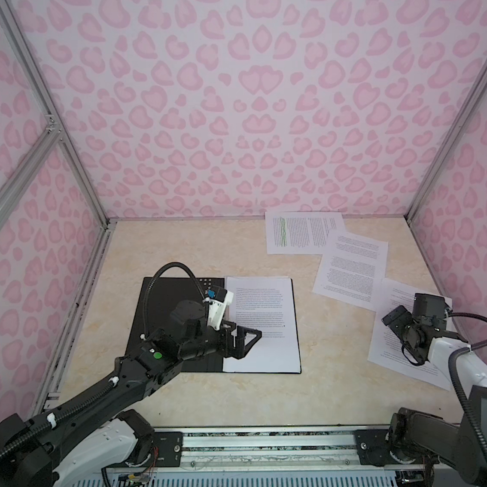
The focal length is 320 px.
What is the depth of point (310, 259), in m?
1.108
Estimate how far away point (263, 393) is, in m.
0.836
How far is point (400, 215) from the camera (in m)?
1.268
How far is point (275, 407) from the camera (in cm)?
81.2
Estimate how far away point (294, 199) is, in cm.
120.9
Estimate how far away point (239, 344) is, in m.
0.674
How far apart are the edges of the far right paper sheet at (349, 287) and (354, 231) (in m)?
0.239
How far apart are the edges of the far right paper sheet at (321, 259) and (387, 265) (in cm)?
22.1
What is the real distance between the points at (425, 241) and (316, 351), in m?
0.644
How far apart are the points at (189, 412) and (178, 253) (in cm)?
52.0
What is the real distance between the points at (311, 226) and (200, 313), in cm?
70.7
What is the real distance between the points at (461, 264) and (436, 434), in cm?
62.9
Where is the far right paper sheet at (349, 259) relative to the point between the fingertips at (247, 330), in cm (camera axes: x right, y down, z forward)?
36.0, -15.8, 33.2
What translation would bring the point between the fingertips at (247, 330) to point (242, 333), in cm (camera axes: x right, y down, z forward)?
-1.2, -1.9, -9.9
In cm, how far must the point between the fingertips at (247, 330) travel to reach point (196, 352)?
15.8
